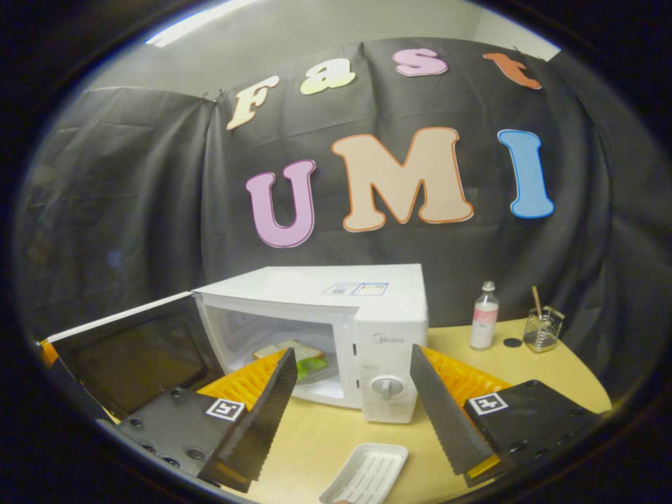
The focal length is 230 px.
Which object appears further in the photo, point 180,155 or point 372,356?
point 180,155

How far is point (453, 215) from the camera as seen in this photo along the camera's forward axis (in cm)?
52.3

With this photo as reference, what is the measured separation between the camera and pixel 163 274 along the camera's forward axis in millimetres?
728

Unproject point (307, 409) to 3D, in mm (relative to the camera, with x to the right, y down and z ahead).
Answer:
(-61, 338, 325)

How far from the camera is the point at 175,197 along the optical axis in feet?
2.545

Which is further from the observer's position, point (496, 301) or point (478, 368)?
point (496, 301)

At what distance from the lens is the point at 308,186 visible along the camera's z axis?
66.7cm

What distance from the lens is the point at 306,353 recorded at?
0.430 meters

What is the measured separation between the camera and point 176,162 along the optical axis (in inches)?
29.73

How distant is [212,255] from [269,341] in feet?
1.895

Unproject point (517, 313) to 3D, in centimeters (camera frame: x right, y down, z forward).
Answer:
(54.0, 20.9, 48.5)

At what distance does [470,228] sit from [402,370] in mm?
460

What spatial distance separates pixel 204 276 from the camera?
2.973 ft

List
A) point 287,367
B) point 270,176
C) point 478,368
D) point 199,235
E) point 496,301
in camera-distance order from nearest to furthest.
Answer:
point 287,367 < point 478,368 < point 496,301 < point 270,176 < point 199,235

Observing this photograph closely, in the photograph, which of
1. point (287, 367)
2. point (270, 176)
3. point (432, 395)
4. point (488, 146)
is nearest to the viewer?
point (432, 395)

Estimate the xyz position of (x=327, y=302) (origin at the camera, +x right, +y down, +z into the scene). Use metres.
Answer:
(-0.011, 0.075, 0.287)

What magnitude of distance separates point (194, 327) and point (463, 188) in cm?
73.4

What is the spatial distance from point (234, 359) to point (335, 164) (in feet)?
2.129

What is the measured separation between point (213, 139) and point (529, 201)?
1287 millimetres

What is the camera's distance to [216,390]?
0.263 ft

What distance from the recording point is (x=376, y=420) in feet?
0.842

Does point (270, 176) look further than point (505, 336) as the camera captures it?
Yes

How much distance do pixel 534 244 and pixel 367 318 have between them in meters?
0.574
